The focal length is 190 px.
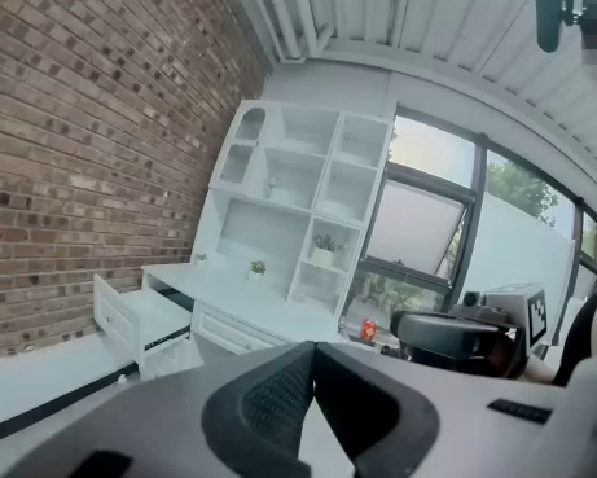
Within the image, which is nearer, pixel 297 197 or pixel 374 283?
pixel 297 197

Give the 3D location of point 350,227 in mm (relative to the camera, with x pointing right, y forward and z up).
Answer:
(266, 981, 61)

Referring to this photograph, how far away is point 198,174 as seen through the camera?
1.231 metres

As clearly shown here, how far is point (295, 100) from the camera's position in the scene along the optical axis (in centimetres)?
147.8

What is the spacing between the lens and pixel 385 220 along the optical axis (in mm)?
1633

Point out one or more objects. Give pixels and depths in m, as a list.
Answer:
- drawer (141, 321): 0.516 m

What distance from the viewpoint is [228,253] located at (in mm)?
1436

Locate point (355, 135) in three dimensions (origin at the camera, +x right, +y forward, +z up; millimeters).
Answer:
(370, 1190, 695)

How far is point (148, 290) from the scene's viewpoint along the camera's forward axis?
884 mm

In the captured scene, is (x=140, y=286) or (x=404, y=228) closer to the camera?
(x=140, y=286)

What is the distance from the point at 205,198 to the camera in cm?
136.5

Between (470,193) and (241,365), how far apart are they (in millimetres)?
2072

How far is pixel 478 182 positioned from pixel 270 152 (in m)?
1.814

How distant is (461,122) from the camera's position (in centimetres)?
142.0

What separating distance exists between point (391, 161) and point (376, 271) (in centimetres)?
101.6

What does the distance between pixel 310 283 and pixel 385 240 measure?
35.62 inches

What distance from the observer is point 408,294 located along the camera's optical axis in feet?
4.982

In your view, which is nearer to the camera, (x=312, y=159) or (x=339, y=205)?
(x=312, y=159)
